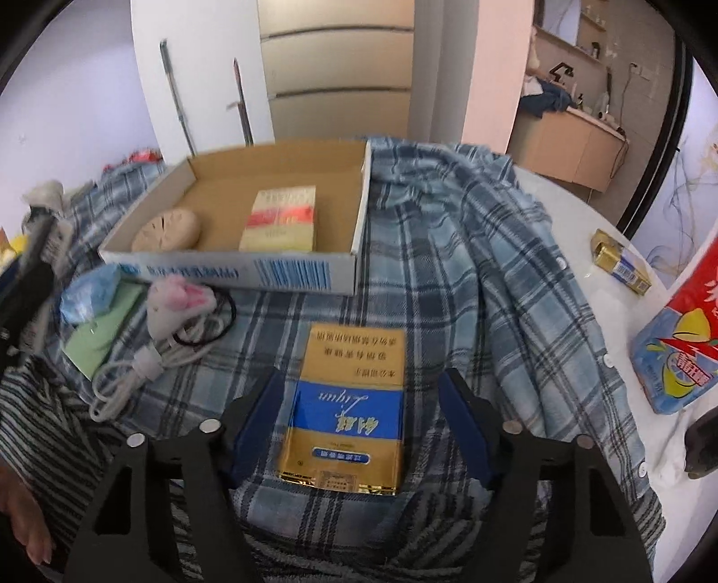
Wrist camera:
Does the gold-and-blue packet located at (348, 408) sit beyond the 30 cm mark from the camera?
No
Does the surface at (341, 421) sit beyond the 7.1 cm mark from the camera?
Yes
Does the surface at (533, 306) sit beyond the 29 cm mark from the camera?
No
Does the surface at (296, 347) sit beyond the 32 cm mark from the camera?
No
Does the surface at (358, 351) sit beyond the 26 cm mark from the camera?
No
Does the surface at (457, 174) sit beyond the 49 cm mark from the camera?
No
